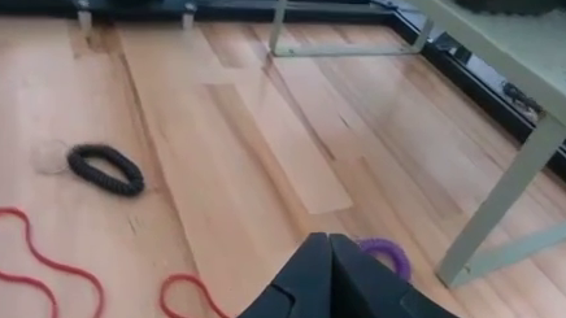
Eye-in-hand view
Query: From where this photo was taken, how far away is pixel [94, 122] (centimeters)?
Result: around 34.0 cm
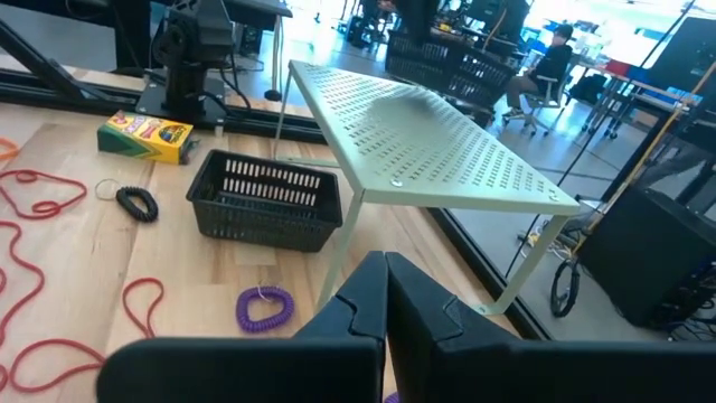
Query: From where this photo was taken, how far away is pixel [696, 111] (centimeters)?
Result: around 214.0 cm
